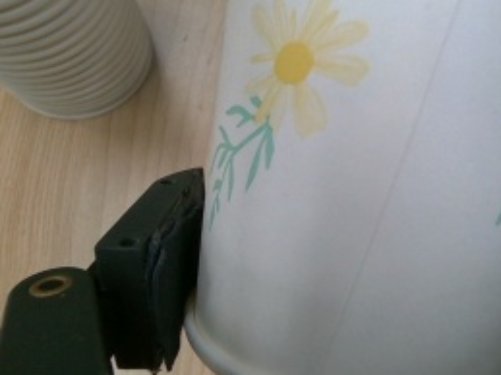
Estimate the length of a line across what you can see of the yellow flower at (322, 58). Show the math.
Real span ≈ 1.6 cm
Opposite edges: (256, 54), (366, 62)
Apparent span = √((366 - 256)² + (62 - 54)²) = 110 px
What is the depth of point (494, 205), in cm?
5.8
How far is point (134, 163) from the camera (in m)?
0.199
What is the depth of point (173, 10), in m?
0.218
